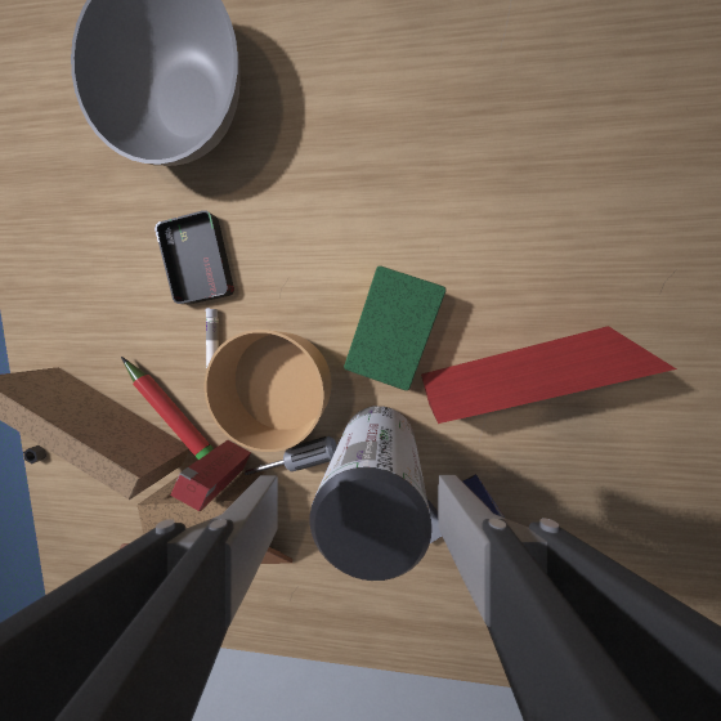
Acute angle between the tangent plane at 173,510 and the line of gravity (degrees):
89
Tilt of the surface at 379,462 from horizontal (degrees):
89
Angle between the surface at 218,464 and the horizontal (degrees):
90
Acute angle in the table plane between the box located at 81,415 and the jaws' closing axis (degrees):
29
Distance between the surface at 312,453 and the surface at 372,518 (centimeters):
11.7
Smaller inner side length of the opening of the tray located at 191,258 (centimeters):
5.3
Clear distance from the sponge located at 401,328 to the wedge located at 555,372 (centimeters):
0.9
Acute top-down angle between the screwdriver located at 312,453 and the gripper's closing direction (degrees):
20
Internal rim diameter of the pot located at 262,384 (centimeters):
9.9
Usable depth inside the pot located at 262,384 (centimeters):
3.9
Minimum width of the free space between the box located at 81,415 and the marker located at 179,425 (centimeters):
0.7
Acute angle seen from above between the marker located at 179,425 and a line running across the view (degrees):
50
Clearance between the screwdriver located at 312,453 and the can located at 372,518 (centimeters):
0.8
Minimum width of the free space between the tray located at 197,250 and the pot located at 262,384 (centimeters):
4.6
